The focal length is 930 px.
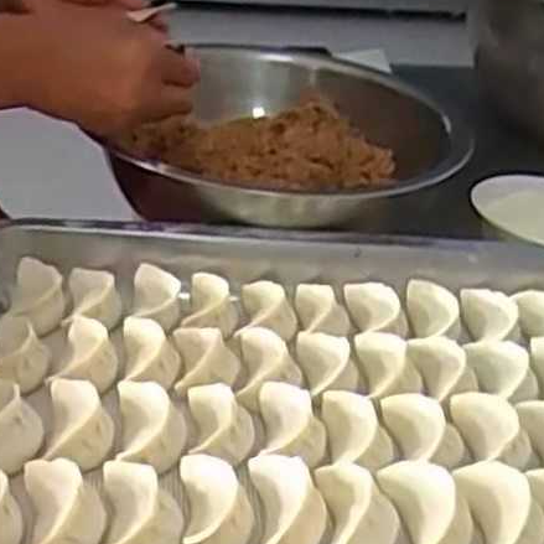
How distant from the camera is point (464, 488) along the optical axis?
1.491 feet

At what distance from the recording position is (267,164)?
667mm

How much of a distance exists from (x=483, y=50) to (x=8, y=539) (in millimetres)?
703

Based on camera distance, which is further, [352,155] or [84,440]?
[352,155]

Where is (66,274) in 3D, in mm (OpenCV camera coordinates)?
(-128, 2, 579)

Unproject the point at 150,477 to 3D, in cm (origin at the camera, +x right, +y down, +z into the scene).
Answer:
(-5.5, 9.4, 42.4)

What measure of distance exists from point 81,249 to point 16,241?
40 mm

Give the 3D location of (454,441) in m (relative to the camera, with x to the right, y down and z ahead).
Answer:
(0.093, 0.086, 0.475)

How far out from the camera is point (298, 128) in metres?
0.67

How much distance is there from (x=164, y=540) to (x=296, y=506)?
0.06 meters

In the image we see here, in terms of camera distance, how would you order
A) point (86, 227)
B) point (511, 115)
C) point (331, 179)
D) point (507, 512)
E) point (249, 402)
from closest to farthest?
point (507, 512)
point (249, 402)
point (86, 227)
point (331, 179)
point (511, 115)

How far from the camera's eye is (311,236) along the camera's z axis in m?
0.59

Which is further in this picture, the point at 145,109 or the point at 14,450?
the point at 145,109

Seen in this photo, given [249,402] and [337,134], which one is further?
[337,134]

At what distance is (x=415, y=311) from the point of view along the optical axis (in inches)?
23.24

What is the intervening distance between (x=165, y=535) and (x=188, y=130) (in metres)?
0.40

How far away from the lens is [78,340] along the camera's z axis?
0.52 m

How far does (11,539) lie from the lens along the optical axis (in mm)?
394

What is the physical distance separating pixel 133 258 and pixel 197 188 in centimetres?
6.2

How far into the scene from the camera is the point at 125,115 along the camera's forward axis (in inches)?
23.08

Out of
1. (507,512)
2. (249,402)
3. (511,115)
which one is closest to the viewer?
(507,512)

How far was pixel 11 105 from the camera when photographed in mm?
571

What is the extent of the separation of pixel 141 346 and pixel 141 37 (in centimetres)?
18.5
